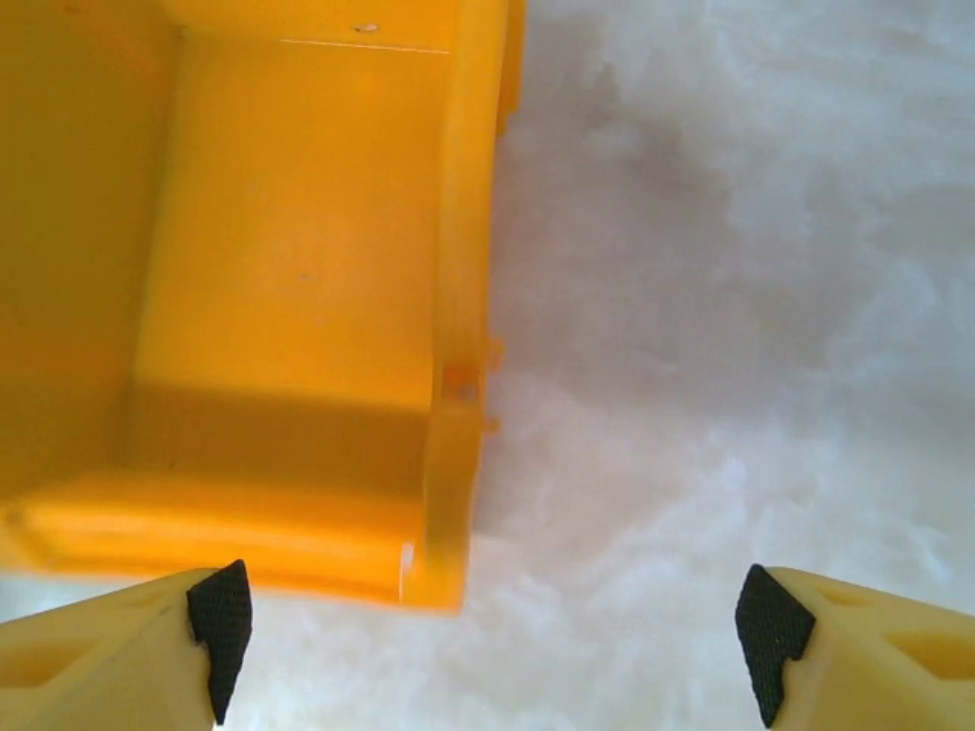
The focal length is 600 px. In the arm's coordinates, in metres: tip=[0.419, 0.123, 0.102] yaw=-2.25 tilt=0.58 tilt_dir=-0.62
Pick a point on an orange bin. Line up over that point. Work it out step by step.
Orange bin: pixel (249, 351)
Where the gripper would land: (500, 526)
Gap right in the image ≈ -0.077 m
Gap up in the image ≈ 0.054 m
Image right, in the arm's axes = (cos(yaw), sin(yaw)) = (cos(-2.25), sin(-2.25)) = (-0.628, -0.778)
Image up, in the arm's axes = (-sin(yaw), cos(yaw)) = (0.778, -0.628)
Move = gap right * image right + gap up * image up = -0.077 * (-0.628, -0.778) + 0.054 * (0.778, -0.628) = (0.090, 0.026) m
New position = tip + move = (0.419, 0.123) + (0.090, 0.026) = (0.509, 0.149) m
Distance to move = sqrt(0.090^2 + 0.026^2) = 0.094 m
Lined up already (within 0.02 m)? 0.094 >= 0.02, so no
